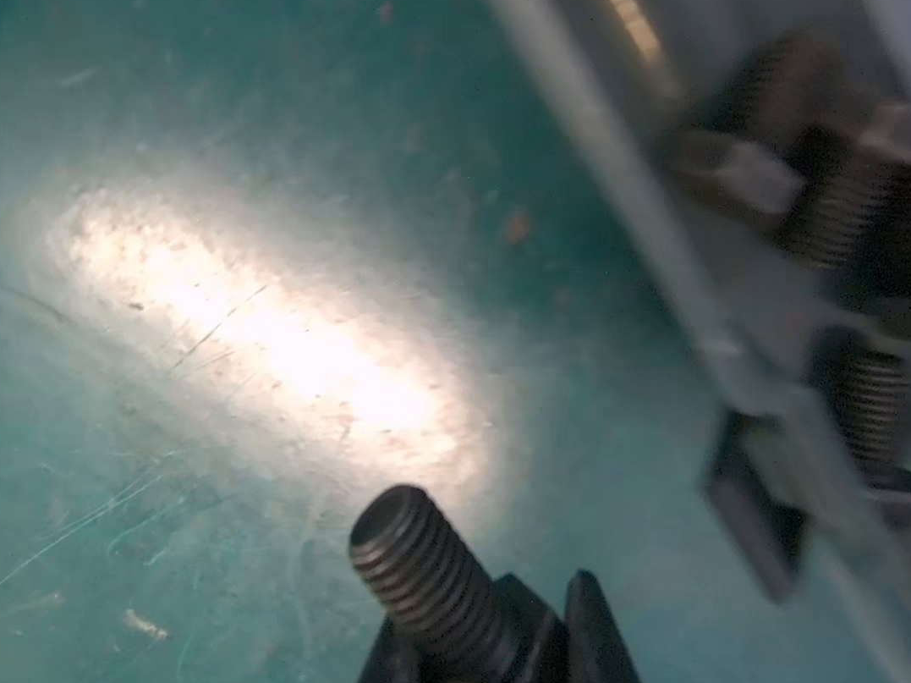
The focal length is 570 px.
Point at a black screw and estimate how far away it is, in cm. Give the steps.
Pixel: (413, 559)
Edge pixels: (393, 624), (478, 561)
Span in the image = sqrt((478 - 393)^2 + (624 - 561)^2) = 106 px
Actual span ≈ 1.3 cm
Distance from the camera = focal length * actual span / span in the image = 570 * 1.3 / 106 = 7.0 cm
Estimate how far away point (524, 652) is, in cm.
7.8
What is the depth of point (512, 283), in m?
0.14
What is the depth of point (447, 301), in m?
0.14
